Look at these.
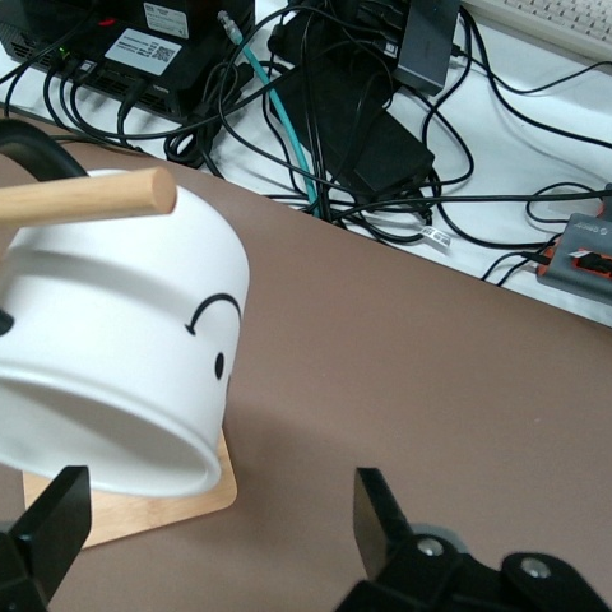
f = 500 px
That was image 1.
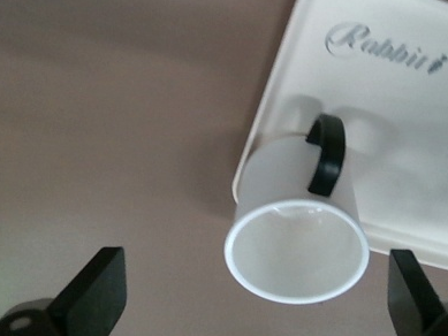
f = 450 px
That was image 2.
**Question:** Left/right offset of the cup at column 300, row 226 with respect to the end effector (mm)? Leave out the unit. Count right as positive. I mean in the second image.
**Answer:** 23

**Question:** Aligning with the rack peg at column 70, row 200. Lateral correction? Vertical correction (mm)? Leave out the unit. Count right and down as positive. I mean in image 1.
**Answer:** (-29, -91)

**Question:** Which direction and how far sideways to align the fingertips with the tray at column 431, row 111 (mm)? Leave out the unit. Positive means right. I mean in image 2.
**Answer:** 121

